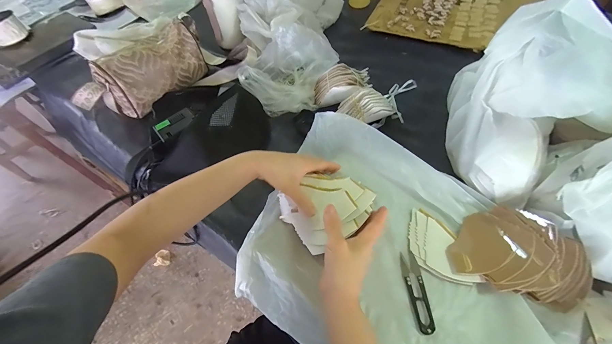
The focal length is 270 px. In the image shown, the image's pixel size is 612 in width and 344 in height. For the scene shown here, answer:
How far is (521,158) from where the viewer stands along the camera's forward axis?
0.40 m

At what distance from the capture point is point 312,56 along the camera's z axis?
60.9 centimetres

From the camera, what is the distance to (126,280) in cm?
33.8

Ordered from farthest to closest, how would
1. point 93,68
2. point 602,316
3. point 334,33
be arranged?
1. point 334,33
2. point 93,68
3. point 602,316

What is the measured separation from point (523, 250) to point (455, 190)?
12.4cm

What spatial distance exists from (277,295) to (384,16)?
2.582 ft

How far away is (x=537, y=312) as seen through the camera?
342 millimetres

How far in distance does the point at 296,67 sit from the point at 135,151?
16.03 inches

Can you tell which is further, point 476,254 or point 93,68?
point 93,68

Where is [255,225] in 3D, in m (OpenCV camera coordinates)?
(-0.081, 0.086, 0.427)

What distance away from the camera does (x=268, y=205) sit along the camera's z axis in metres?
0.45

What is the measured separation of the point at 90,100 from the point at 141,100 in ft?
0.31

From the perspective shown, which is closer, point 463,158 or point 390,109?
point 463,158

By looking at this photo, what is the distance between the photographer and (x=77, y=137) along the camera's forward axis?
681 mm

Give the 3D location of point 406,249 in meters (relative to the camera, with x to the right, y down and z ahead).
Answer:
(0.151, 0.115, 0.397)

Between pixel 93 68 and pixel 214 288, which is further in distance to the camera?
pixel 214 288

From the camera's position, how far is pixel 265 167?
38.5 centimetres

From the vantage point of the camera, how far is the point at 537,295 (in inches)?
13.44

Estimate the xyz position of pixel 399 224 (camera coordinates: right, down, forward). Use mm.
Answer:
(149, 83, 421)

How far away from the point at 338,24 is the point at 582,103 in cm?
66.1

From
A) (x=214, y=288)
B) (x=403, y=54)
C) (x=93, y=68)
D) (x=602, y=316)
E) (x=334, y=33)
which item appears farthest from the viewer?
(x=214, y=288)

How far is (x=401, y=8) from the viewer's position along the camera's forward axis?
0.78m

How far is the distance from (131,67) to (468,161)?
26.59 inches
